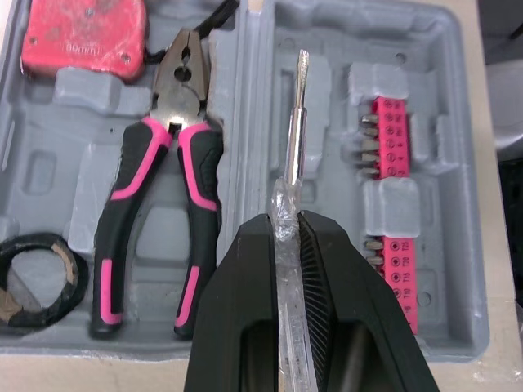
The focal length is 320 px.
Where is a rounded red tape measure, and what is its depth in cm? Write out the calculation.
Pixel: (86, 37)
Edge pixels: (26, 33), (145, 41)
Span in pixels = √((145 - 26)² + (41 - 33)²) = 119 px
Real span ≈ 5.9 cm
Depth = focal length × real span / span in pixels = 320 × 5.9 / 119 = 15.9 cm
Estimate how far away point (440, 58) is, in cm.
18.8
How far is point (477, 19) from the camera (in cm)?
20.4
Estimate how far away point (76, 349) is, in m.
0.139
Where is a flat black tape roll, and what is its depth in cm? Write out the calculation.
Pixel: (75, 278)
Edge pixels: (44, 232), (44, 327)
Span in pixels = 327 - 232 = 95 px
Real span ≈ 4.4 cm
Depth = focal length × real span / span in pixels = 320 × 4.4 / 95 = 14.8 cm
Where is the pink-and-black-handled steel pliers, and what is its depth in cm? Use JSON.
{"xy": [176, 122], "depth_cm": 16.2}
